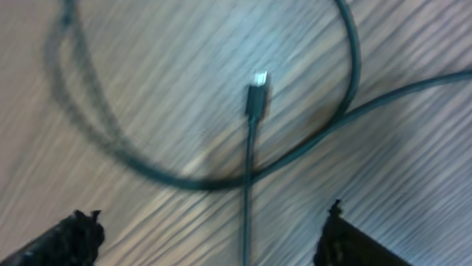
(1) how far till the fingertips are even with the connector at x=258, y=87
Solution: 100 millimetres
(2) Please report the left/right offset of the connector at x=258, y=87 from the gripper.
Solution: right by 26 millimetres
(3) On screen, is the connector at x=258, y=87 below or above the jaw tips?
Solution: above
